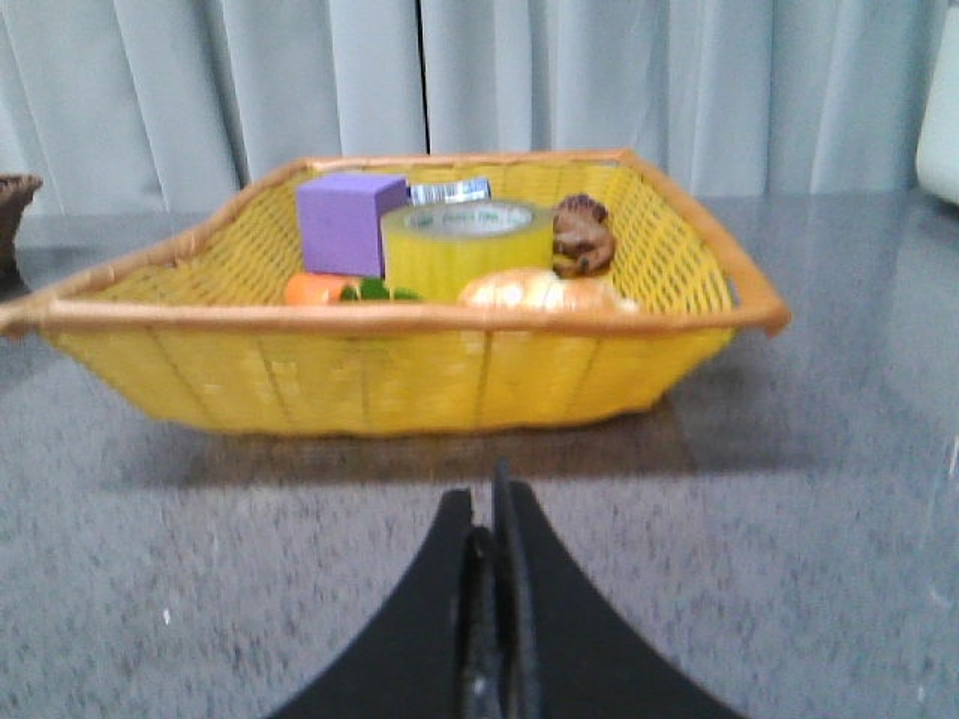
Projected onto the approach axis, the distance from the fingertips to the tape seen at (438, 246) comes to 32.3 centimetres.
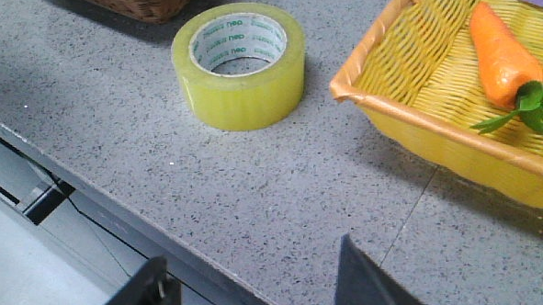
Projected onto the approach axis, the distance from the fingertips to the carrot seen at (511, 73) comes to 23.0 centimetres.
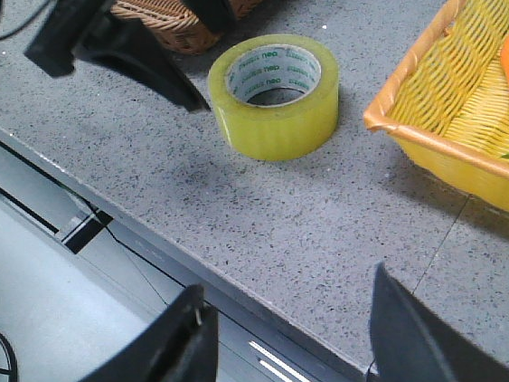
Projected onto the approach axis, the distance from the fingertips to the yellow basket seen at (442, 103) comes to 26.2 centimetres.
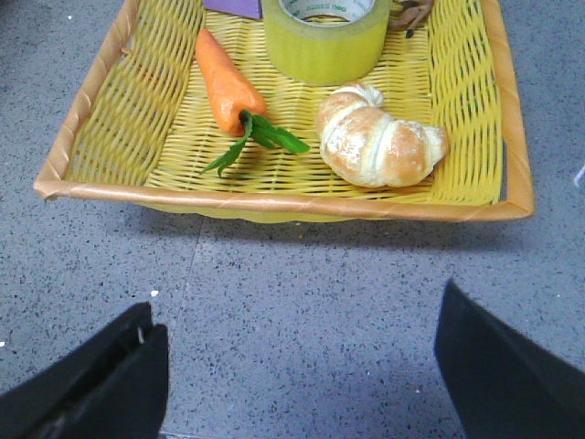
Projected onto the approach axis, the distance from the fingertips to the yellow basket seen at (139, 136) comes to 23.9 centimetres.
